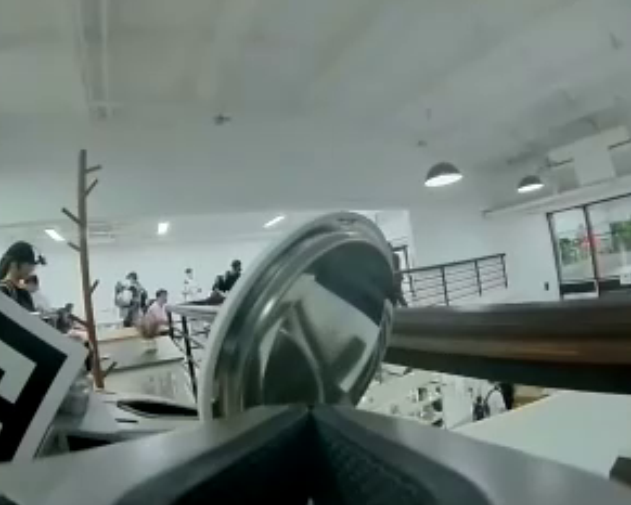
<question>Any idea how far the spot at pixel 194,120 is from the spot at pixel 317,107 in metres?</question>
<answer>1.68 meters</answer>
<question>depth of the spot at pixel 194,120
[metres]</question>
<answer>Estimated at 4.03 meters.</answer>
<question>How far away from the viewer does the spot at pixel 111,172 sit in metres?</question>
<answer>Around 3.79 meters.</answer>
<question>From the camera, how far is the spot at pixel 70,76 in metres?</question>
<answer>Roughly 2.69 meters.</answer>
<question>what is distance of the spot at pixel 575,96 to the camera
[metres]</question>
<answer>3.66 meters, roughly.</answer>
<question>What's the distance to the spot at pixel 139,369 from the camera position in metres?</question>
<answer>Somewhere near 1.60 meters.</answer>
